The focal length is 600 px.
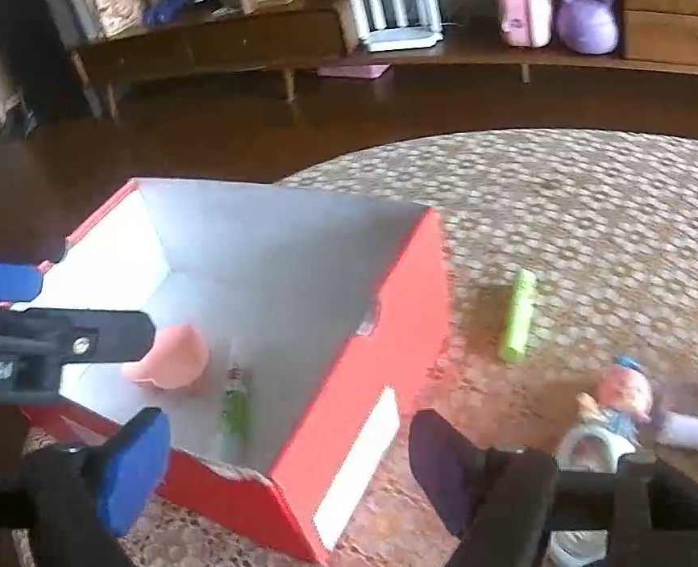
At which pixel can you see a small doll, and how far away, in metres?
[614,399], 0.338 metres

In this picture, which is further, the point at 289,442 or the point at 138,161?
the point at 138,161

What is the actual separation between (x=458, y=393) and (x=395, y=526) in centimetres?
10.5

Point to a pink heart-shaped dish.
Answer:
(167, 355)

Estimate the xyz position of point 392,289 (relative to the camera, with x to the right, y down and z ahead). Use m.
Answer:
(0.024, 0.003, 0.336)

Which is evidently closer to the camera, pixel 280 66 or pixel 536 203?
pixel 536 203

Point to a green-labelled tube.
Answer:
(237, 403)

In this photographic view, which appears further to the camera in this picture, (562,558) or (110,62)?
(110,62)

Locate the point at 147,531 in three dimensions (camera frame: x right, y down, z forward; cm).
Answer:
(-13.1, 16.4, 35.7)

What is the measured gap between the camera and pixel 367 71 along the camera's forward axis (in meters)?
2.011

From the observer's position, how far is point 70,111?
2366mm

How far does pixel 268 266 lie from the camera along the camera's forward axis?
49.3 centimetres

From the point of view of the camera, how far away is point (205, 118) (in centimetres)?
207.3

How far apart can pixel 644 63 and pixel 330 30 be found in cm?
95.0

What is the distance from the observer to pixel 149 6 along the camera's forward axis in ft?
6.845

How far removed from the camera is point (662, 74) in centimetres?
168.6

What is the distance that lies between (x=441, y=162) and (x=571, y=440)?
380 millimetres

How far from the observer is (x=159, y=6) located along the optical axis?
200.0cm

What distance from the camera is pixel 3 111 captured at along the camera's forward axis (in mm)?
2535

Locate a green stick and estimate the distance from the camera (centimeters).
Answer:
(518, 314), 42.3 centimeters

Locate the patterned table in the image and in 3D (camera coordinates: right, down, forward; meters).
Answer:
(666, 231), at (0.282, -0.045, 0.477)

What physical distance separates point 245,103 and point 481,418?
1922mm
